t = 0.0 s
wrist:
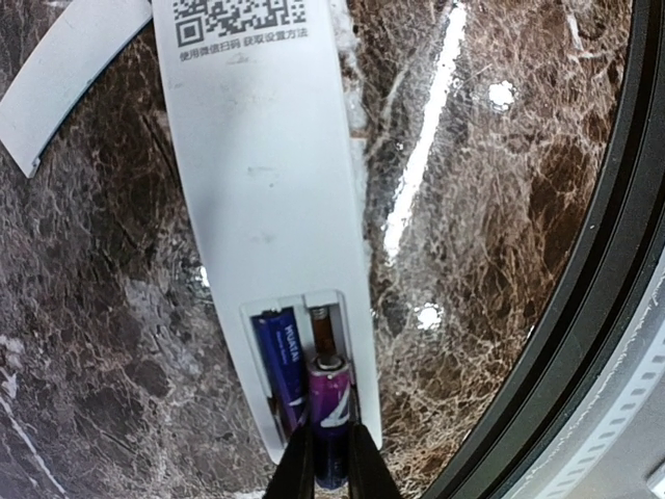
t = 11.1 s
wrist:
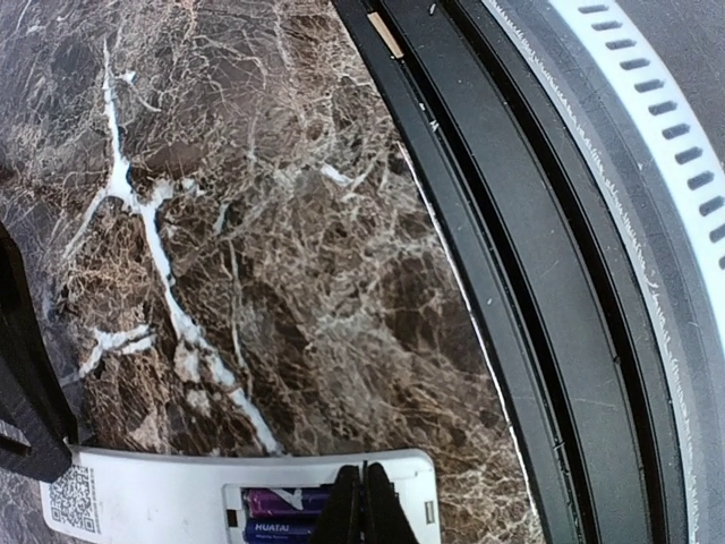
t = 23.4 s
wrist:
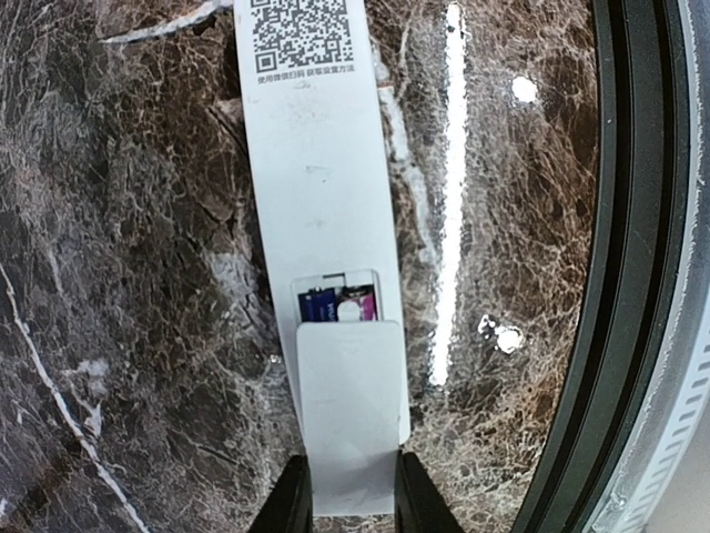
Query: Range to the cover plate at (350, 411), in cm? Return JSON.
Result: {"result_cm": 8.7}
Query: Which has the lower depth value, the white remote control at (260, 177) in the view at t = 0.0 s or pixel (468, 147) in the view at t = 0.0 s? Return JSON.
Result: {"result": "white remote control at (260, 177) in the view at t = 0.0 s"}
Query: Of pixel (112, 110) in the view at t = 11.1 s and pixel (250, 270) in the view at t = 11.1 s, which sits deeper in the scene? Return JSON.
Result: {"result": "pixel (112, 110) in the view at t = 11.1 s"}
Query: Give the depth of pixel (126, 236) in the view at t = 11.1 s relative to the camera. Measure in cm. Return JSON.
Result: {"result_cm": 13.7}
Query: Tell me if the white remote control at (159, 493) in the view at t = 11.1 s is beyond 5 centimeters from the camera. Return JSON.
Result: {"result": true}
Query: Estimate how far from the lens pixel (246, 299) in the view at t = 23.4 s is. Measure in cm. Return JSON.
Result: {"result_cm": 12.3}
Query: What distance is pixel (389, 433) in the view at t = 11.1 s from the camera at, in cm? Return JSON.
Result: {"result_cm": 11.4}
